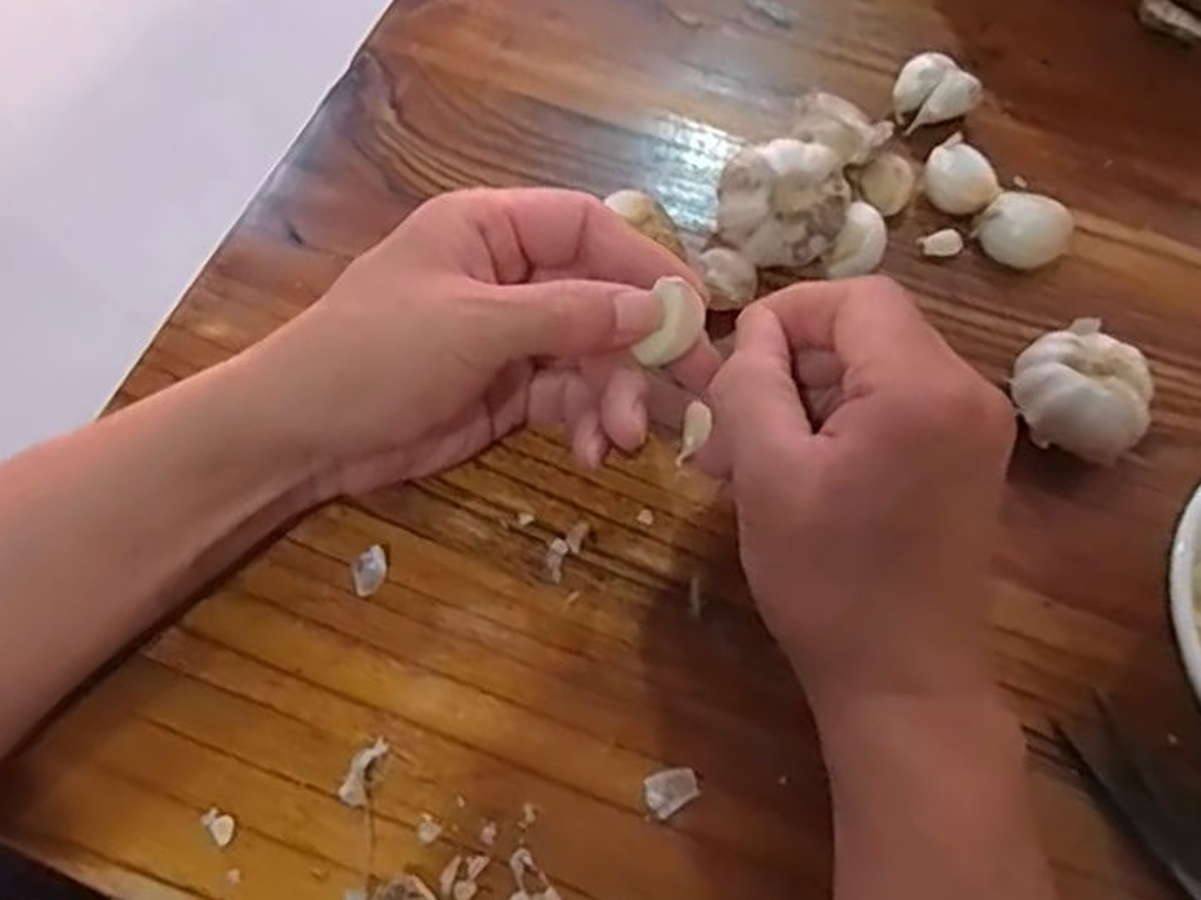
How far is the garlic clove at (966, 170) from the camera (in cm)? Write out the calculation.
Edges: (930, 152), (985, 207)
Actual size: about 3.4 cm
Size in pixels = sqrt((985 - 930)^2 + (207 - 152)^2) = 78 px
Focal length: about 970 px
Distance = focal length * actual size / size in pixels = 970 * 3.4 / 78 = 42.3 cm
